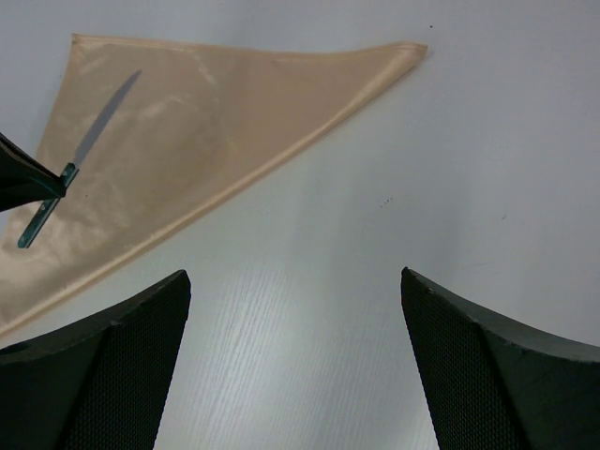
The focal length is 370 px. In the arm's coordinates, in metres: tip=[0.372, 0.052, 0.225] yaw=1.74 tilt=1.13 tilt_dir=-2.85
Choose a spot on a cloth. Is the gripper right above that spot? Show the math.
Cloth: pixel (211, 116)
Going straight down, the gripper lands at: (349, 302)
Error right in the picture: about -0.156 m
Error up in the picture: about 0.220 m
Picture right, in the arm's axes = (cos(yaw), sin(yaw)) = (cos(1.74), sin(1.74)) = (-0.168, 0.986)
Picture up, in the arm's axes = (-sin(yaw), cos(yaw)) = (-0.986, -0.168)
Move = error right * picture right + error up * picture up = -0.156 * (-0.168, 0.986) + 0.220 * (-0.986, -0.168) = (-0.191, -0.191) m
Target = tip + move = (0.372, 0.052) + (-0.191, -0.191) = (0.181, -0.139) m
Length of the move = sqrt((-0.191)^2 + (-0.191)^2) = 0.270 m
Lined up (within 0.02 m)? 0.270 >= 0.02, so no
